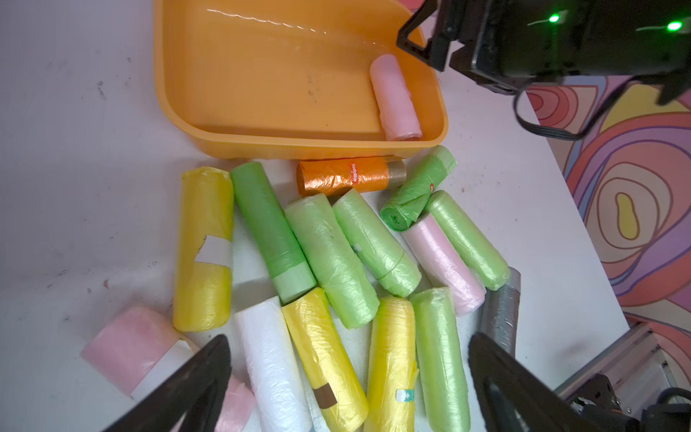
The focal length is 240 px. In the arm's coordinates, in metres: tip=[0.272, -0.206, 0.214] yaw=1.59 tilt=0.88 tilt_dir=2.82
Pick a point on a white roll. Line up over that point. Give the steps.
White roll: at (272, 365)
Going straight down, the gripper lands at: (285, 323)
Gap right in the image ≈ -0.010 m
Gap up in the image ≈ -0.034 m
Image right, in the arm's axes = (cos(yaw), sin(yaw)) = (cos(1.59), sin(1.59)) = (-0.019, 1.000)
Image up, in the arm's axes = (-sin(yaw), cos(yaw)) = (-1.000, -0.019)
Move = gap right × image right + gap up × image up = -0.010 × (-0.019, 1.000) + (-0.034) × (-1.000, -0.019) = (0.034, -0.009) m
Goal = tip + move = (0.272, -0.206) + (0.034, -0.009) = (0.306, -0.215) m
Length of the move = √(0.034² + (-0.009)²) = 0.035 m
Lined up already (within 0.02 m)? 0.035 ≥ 0.02, so no
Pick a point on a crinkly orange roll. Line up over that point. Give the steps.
Crinkly orange roll: at (344, 178)
Going straight down, the gripper lands at: (285, 323)
Gap right in the image ≈ 0.058 m
Gap up in the image ≈ 0.155 m
Image right, in the arm's axes = (cos(yaw), sin(yaw)) = (cos(1.59), sin(1.59)) = (-0.019, 1.000)
Image up, in the arm's axes = (-sin(yaw), cos(yaw)) = (-1.000, -0.019)
Move = gap right × image right + gap up × image up = 0.058 × (-0.019, 1.000) + 0.155 × (-1.000, -0.019) = (-0.156, 0.055) m
Goal = tip + move = (0.272, -0.206) + (-0.156, 0.055) = (0.116, -0.151) m
Length of the move = √((-0.156)² + 0.055²) = 0.165 m
Lined up already (within 0.02 m)? 0.165 ≥ 0.02, so no
